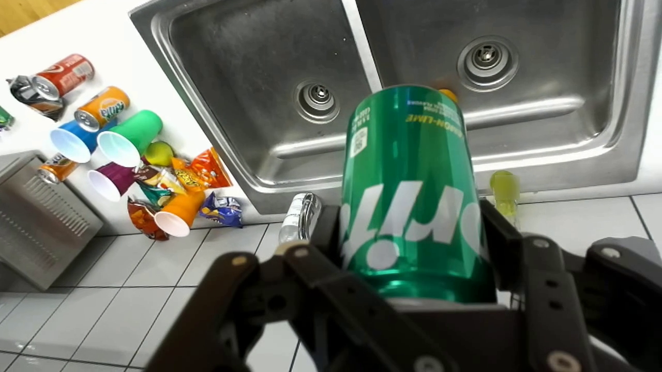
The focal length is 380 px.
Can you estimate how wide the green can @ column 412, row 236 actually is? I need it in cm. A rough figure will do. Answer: roughly 5 centimeters
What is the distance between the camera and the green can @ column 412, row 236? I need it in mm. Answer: roughly 118 millimeters
